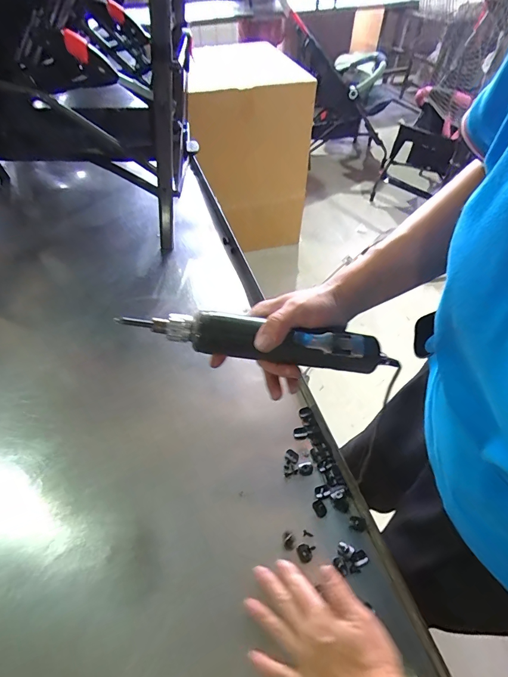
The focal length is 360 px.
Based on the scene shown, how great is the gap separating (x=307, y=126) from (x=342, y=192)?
68.6cm

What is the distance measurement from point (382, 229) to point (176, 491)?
7.233 ft

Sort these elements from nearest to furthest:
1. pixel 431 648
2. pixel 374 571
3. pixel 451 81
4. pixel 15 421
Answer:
1. pixel 431 648
2. pixel 374 571
3. pixel 15 421
4. pixel 451 81

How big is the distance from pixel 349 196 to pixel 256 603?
2.587 meters

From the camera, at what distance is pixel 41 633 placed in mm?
385

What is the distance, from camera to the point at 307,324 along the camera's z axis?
334mm

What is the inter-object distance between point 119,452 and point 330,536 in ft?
1.011

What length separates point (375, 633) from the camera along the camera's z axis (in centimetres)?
32.7

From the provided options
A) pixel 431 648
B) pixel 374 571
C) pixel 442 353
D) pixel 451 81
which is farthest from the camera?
pixel 451 81

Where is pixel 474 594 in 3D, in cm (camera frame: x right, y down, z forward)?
(25.1, 29.2, 41.5)

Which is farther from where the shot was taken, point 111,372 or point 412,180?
point 412,180

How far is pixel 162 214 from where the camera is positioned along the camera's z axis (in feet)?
2.586

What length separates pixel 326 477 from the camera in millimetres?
489

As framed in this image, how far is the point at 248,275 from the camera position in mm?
885

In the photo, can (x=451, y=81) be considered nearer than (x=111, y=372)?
No

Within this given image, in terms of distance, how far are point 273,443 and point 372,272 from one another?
0.290m

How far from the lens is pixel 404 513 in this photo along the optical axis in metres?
0.570

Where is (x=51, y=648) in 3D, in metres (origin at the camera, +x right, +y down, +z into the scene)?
(-0.210, 0.321, 0.378)

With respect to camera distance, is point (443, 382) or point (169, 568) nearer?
point (443, 382)

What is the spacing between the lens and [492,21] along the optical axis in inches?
51.65

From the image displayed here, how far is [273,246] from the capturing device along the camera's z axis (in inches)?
84.92

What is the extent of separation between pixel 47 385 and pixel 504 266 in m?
0.614

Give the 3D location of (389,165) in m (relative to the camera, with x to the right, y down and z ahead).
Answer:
(0.877, -1.120, 2.357)
